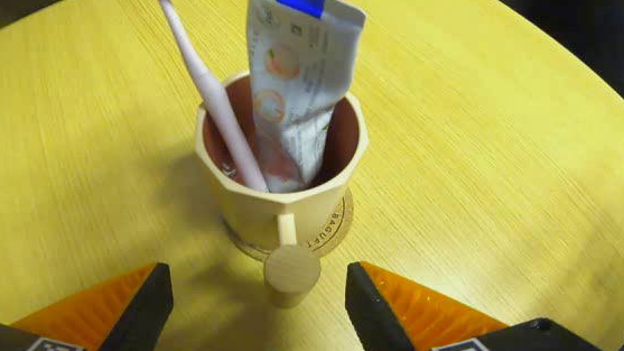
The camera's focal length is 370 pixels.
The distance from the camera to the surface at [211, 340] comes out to 20.0 cm.
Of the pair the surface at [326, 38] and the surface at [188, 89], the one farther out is the surface at [188, 89].
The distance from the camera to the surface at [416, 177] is 26.9 cm.
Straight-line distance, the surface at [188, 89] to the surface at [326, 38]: 21.2 cm.
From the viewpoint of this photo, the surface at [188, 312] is 20.6 cm away.
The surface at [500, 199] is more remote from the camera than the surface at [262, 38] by 14.6 cm.
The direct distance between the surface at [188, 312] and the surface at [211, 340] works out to 2.5 cm.
